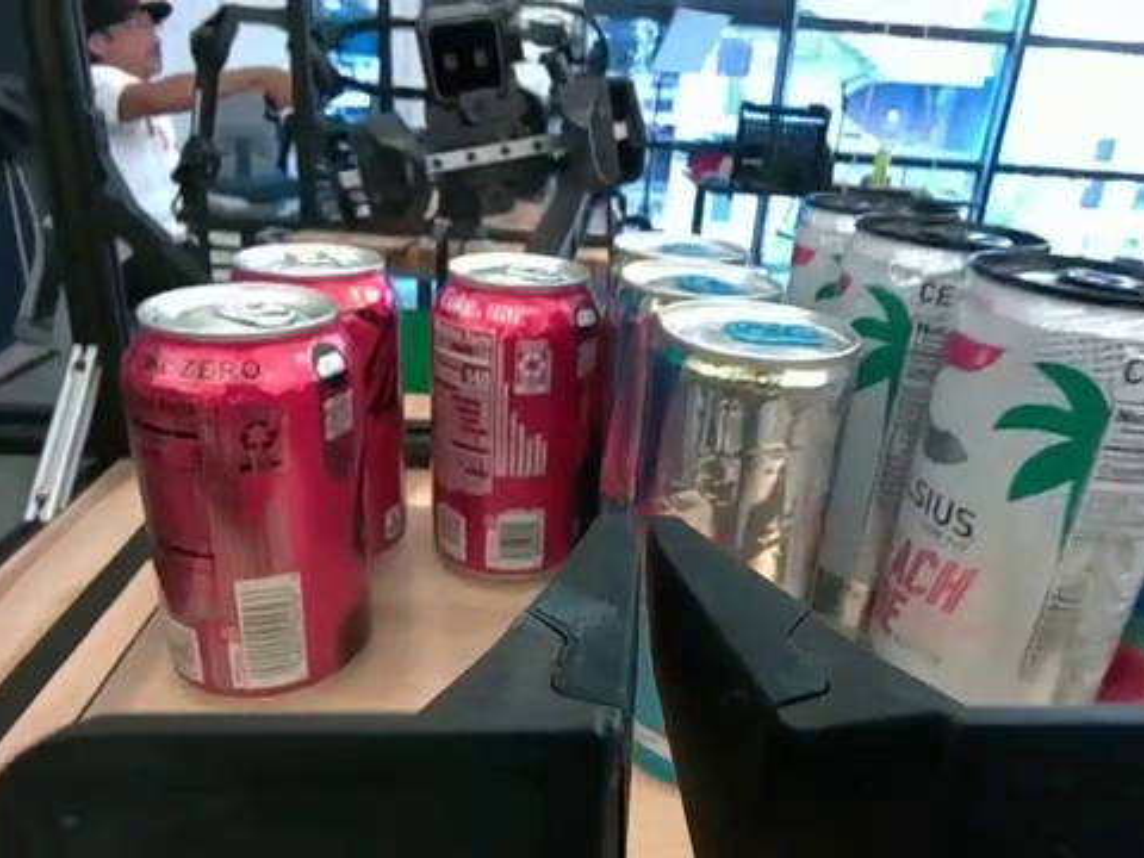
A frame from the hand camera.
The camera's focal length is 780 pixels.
The Coca-Cola can located at (339, 270) is not as close as the silver-topped can located at (663, 282) to which side edge of the photo, left or right? Right
Would pushing the silver-topped can located at (663, 282) toward the red can located at (244, 415) send it rightward in this image? No
Sliding the camera sideways to get the Coca-Cola can located at (339, 270) out of the shot quickest, which way should it move, right or left? Right
